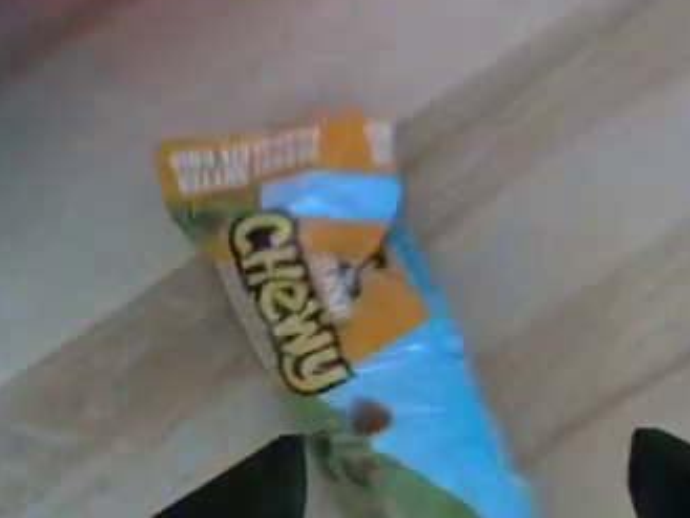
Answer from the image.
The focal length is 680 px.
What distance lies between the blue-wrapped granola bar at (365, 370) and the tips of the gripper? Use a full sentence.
Measured from the fingertips, the blue-wrapped granola bar at (365, 370) is 2 centimeters away.
